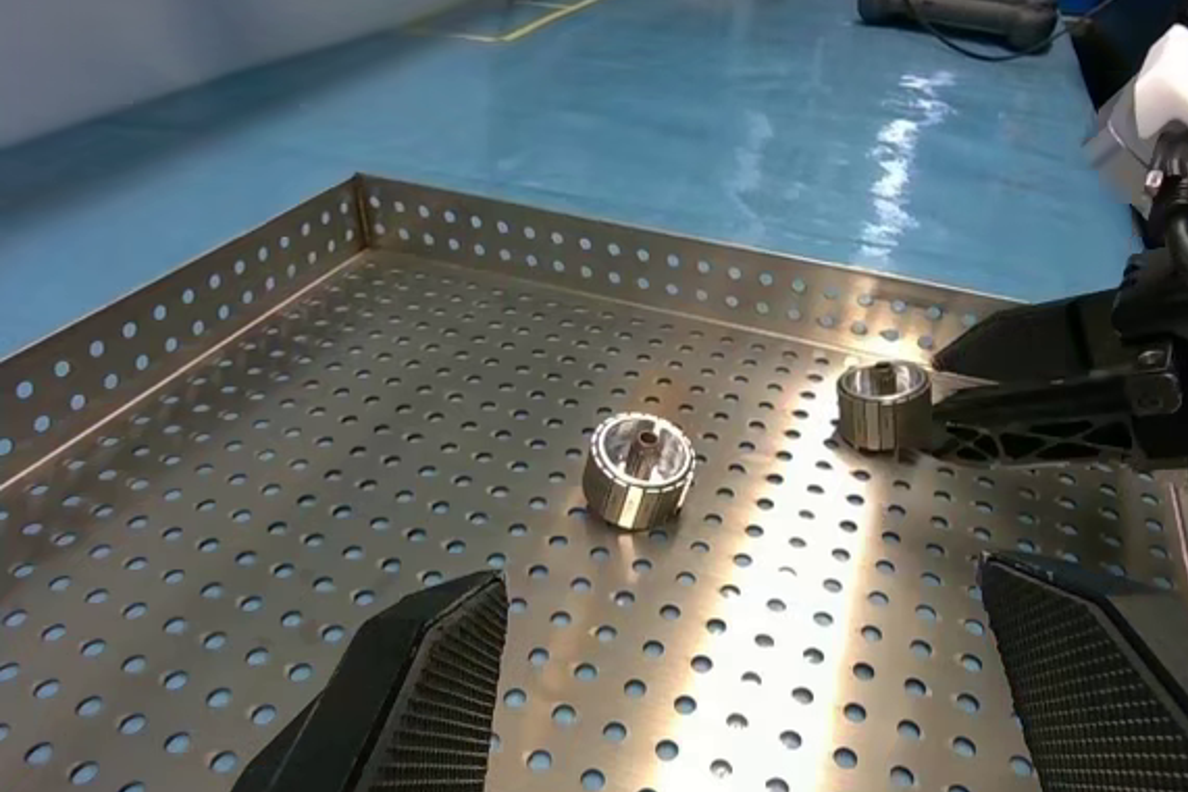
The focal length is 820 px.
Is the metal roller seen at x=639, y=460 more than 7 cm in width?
Nope
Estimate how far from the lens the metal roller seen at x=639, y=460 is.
Roughly 276 mm
